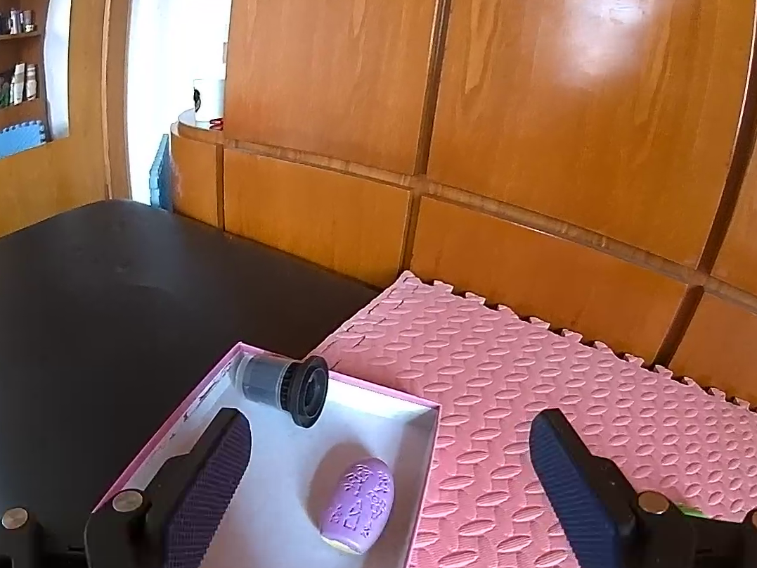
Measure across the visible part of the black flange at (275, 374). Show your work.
Real size ≈ 7.4 cm
Edge pixels: (243, 358), (325, 400)
Apparent size = √((325 − 243)² + (400 − 358)²) = 92 px
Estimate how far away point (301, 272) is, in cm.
62.9
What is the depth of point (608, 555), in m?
0.063
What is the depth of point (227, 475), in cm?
9.5
